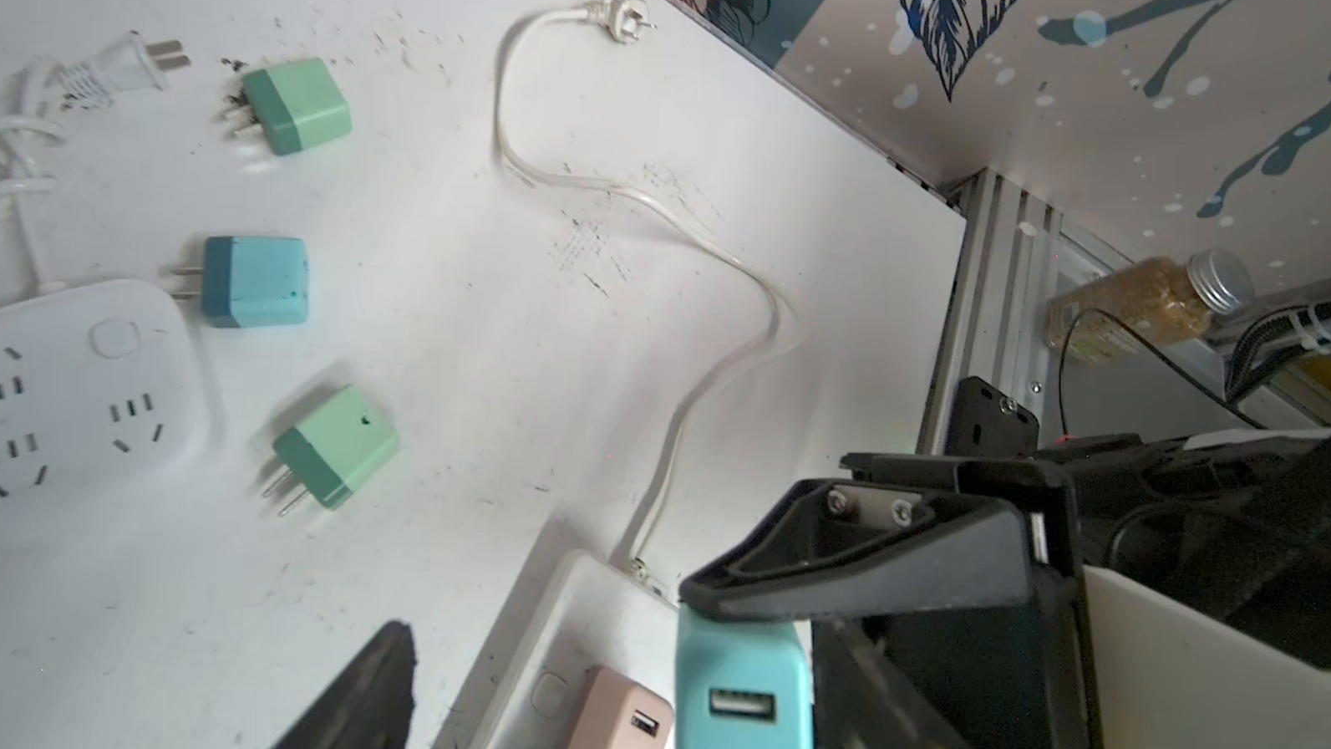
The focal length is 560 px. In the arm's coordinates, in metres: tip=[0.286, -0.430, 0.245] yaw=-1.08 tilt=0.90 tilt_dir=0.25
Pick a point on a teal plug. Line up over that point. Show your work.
Teal plug: pixel (743, 675)
Spot straight below the gripper: (485, 599)
Gap right in the image ≈ 0.029 m
Gap up in the image ≈ -0.007 m
Image right, in the arm's axes = (cos(yaw), sin(yaw)) = (cos(-1.08), sin(-1.08)) = (0.471, -0.882)
Image up, in the arm's axes = (-sin(yaw), cos(yaw)) = (0.882, 0.471)
Move = gap right · image right + gap up · image up = 0.029 · (0.471, -0.882) + (-0.007) · (0.882, 0.471) = (0.007, -0.029) m
New position = tip + move = (0.286, -0.430) + (0.007, -0.029) = (0.293, -0.459) m
Length of the move = √(0.007² + (-0.029)²) = 0.030 m
Lined up before the move (within 0.02 m)? 0.030 ≥ 0.02, so no
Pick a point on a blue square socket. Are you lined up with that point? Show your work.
Blue square socket: pixel (258, 291)
Spot straight below the gripper: (485, 599)
Gap right in the image ≈ -0.128 m
Gap up in the image ≈ 0.136 m
Image right, in the arm's axes = (cos(yaw), sin(yaw)) = (cos(-1.08), sin(-1.08)) = (0.471, -0.882)
Image up, in the arm's axes = (-sin(yaw), cos(yaw)) = (0.882, 0.471)
Move = gap right · image right + gap up · image up = -0.128 · (0.471, -0.882) + 0.136 · (0.882, 0.471) = (0.060, 0.177) m
New position = tip + move = (0.286, -0.430) + (0.060, 0.177) = (0.346, -0.253) m
Length of the move = √(0.060² + 0.177²) = 0.187 m
Lined up (within 0.02 m)? 0.187 ≥ 0.02, so no
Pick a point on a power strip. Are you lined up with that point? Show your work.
Power strip: pixel (58, 392)
Spot straight below the gripper: (485, 599)
Gap right in the image ≈ -0.194 m
Gap up in the image ≈ 0.081 m
Image right, in the arm's axes = (cos(yaw), sin(yaw)) = (cos(-1.08), sin(-1.08)) = (0.471, -0.882)
Image up, in the arm's axes = (-sin(yaw), cos(yaw)) = (0.882, 0.471)
Move = gap right · image right + gap up · image up = -0.194 · (0.471, -0.882) + 0.081 · (0.882, 0.471) = (-0.020, 0.209) m
New position = tip + move = (0.286, -0.430) + (-0.020, 0.209) = (0.266, -0.221) m
Length of the move = √((-0.020)² + 0.209²) = 0.210 m
Lined up (within 0.02 m)? 0.210 ≥ 0.02, so no
